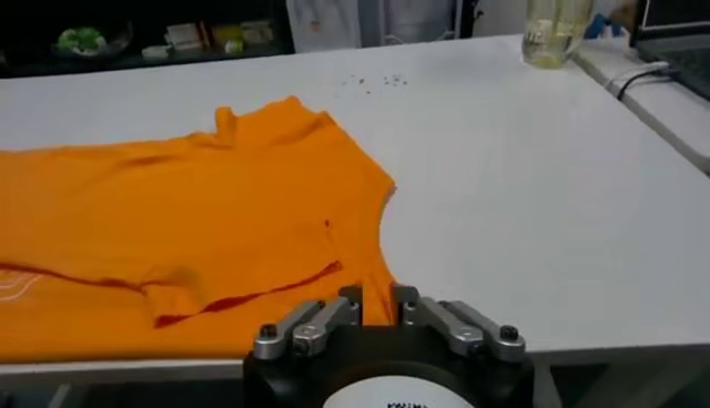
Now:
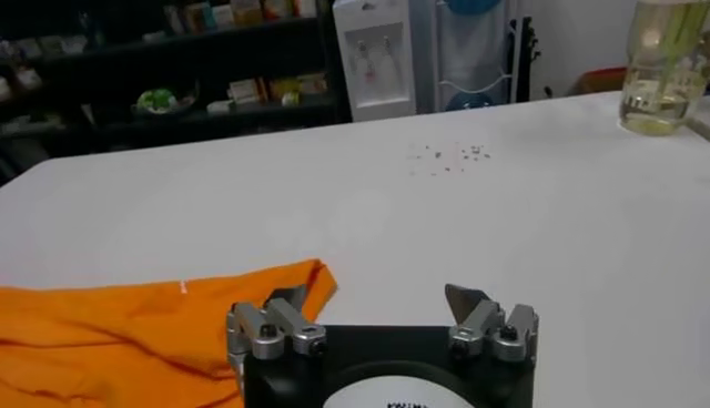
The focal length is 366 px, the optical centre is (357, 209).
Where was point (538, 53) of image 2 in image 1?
[481, 13]
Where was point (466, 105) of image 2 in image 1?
hidden
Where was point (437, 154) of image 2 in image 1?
[361, 81]
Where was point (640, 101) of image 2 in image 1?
[537, 35]
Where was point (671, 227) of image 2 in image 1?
[543, 135]
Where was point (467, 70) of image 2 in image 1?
[413, 26]
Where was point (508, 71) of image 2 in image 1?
[451, 28]
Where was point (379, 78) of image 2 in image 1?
[325, 27]
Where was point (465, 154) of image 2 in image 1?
[386, 81]
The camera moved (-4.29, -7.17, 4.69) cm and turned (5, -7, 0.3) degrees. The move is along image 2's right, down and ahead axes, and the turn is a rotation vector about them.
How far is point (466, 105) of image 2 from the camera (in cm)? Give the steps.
In image 1: hidden, so can't triangulate
Estimated depth: about 169.9 cm
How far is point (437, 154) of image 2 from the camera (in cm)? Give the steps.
In image 1: (361, 81)
Lens distortion: small
Without the rotation = (361, 81) rotated by (-5, 7, -0.3) degrees = (405, 115)
Parallax in y = 115 - 154 = -39 px
Pixels from centre = 115 - 209 = -94 px
Depth = (focal length * move down - pixels from centre * move ahead) / parallax = (366 * (-7.17) - (-94) * 4.69) / (-39) = (-2624.22 - (-440.86)) / (-39) = -2183.36 / (-39) = 56.0 cm
